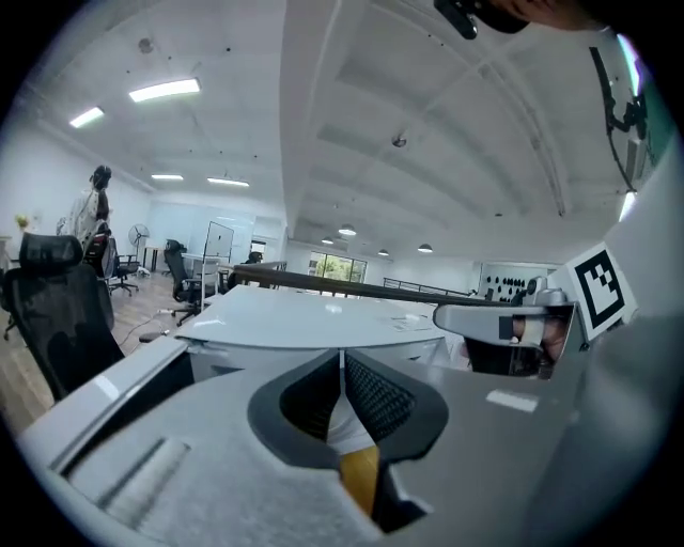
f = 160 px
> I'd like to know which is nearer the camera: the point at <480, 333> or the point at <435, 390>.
the point at <435, 390>
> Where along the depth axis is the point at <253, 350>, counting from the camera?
roughly 0.134 m
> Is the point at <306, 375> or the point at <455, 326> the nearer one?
the point at <306, 375>
